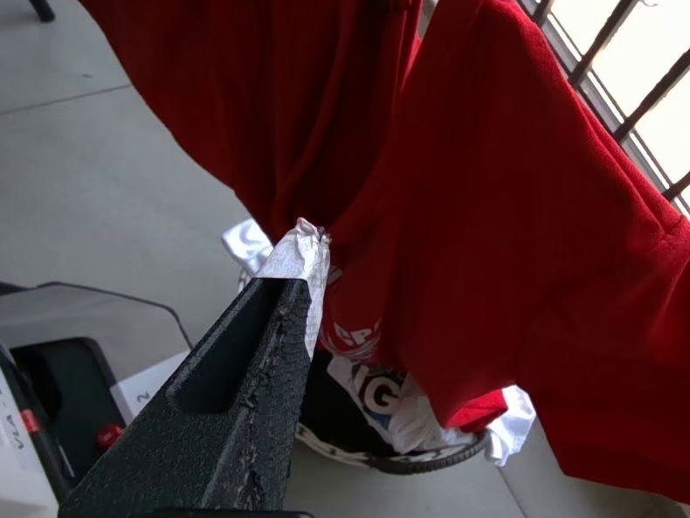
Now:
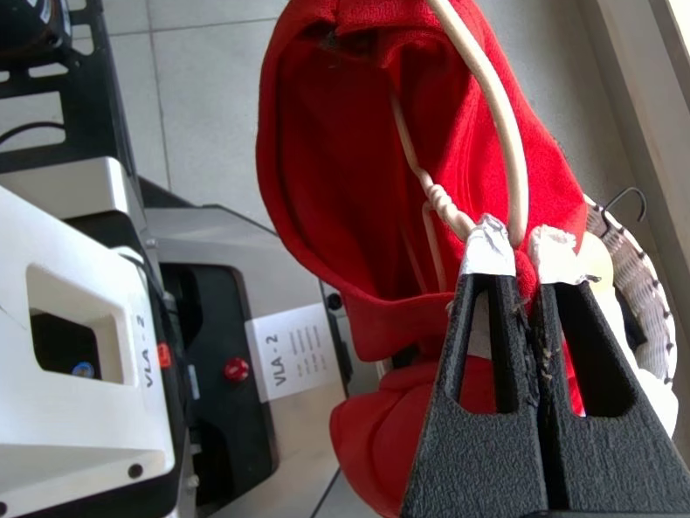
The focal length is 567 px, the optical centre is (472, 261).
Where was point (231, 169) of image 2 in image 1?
[60, 252]
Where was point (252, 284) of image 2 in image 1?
[111, 350]
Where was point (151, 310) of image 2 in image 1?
[6, 379]
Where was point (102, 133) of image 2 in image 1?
out of view
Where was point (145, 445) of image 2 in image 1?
[28, 499]
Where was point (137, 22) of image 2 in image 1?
out of view
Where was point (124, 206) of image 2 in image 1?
out of view
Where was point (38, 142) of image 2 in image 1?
out of view
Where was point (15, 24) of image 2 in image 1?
out of view
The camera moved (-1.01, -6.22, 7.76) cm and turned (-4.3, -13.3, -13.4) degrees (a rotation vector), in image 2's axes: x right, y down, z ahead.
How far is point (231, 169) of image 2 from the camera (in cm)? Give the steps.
Match in image 1: (60, 252)
Lens distortion: small
With the camera's turn undone = (60, 252) rotated by (4.3, 13.3, 13.4) degrees = (247, 143)
Parallax in y = 143 − 169 = -26 px
Pixels from centre = 143 − 261 = -118 px
Depth = (focal length × move down − pixels from centre × move ahead) / parallax = (567 × (-6.22) − (-118) × 7.76) / (-26) = (-3526.74 − (-915.68)) / (-26) = -2611.06 / (-26) = 100.4 cm
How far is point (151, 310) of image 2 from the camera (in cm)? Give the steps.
Match in image 1: (6, 379)
Lens distortion: too large to triangulate
Depth ≈ 49.8 cm
